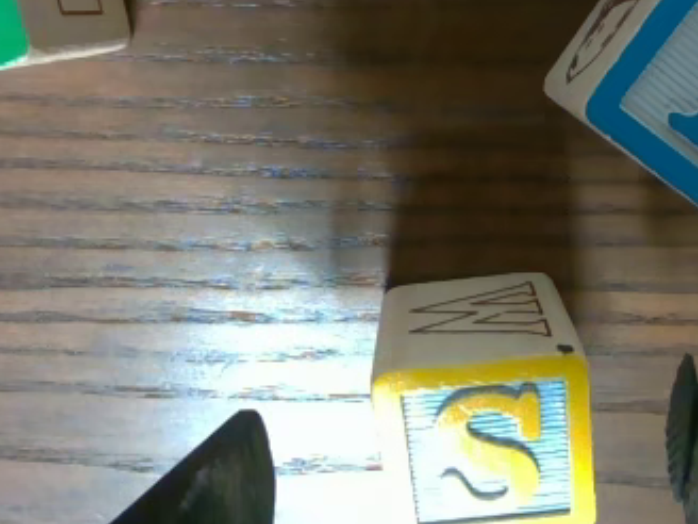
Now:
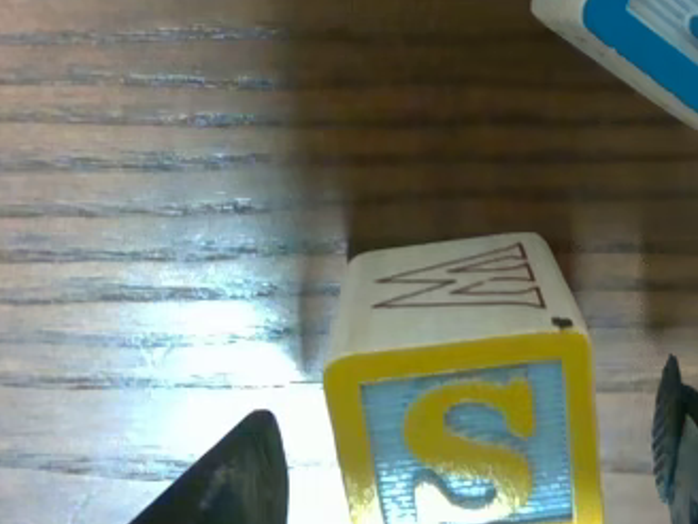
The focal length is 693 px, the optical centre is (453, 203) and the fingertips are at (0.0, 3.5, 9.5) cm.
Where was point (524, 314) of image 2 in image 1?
[534, 341]
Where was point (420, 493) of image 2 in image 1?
[446, 487]
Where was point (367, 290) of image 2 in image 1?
[403, 318]
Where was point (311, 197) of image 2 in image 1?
[356, 238]
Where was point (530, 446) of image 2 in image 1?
[538, 450]
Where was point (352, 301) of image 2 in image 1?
[391, 327]
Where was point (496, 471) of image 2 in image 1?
[509, 471]
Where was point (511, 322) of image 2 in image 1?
[523, 347]
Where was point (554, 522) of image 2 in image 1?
[555, 514]
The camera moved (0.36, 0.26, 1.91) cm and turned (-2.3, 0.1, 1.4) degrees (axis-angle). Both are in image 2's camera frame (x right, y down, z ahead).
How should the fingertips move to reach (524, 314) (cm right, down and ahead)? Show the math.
In image 1: (534, 341)
Lens distortion: small
With the camera's turn undone = (534, 341) rotated by (2.3, -0.1, -1.4) degrees = (535, 310)
Disparity in x = 535 − 524 = 11 px
Pixels from centre = 535 − 453 = 82 px
Depth = (focal length × move right − pixels from centre × move ahead) ÷ disparity = (693 × 0.36 − 82 × 1.91) ÷ 11 = (249.48 − 156.62) ÷ 11 = 92.86 ÷ 11 = 8.4 cm
Right of the camera = (x − centre x) × depth ÷ focal length = (524 − 453) × 8.4 ÷ 693 = 0.9 cm
Down from the camera = (y − centre y) × depth ÷ focal length = (314 − 203) × 8.4 ÷ 693 = 1.3 cm
From the fingertips = (right, down, depth) − fingertips = (0.9, 1.3, 8.4) − (0.0, 3.5, 9.5) = (0.9, -2.2, -1.1) cm
Would closing now pinch that exact spot? no
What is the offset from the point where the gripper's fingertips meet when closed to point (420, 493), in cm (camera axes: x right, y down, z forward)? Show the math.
In image 1: (446, 487)
Lens distortion: small
With the camera's turn undone = (446, 487) rotated by (2.3, -0.1, -1.4) degrees = (451, 455)
Disparity in y = 455 − 493 = -38 px
Pixels from centre = 455 − 203 = 252 px
Depth = (focal length × move down − pixels from centre × move ahead) ÷ disparity = (693 × 0.26 − 252 × 1.91) ÷ (-38) = (180.18 − 481.32) ÷ (-38) = -301.14 ÷ (-38) = 7.9 cm
Right of the camera = (x − centre x) × depth ÷ focal length = (420 − 453) × 7.9 ÷ 693 = -0.4 cm
Down from the camera = (y − centre y) × depth ÷ focal length = (493 − 203) × 7.9 ÷ 693 = 3.3 cm
From the fingertips = (right, down, depth) − fingertips = (-0.4, 3.3, 7.9) − (0.0, 3.5, 9.5) = (-0.4, -0.2, -1.6) cm
Would closing now pinch that exact spot? yes
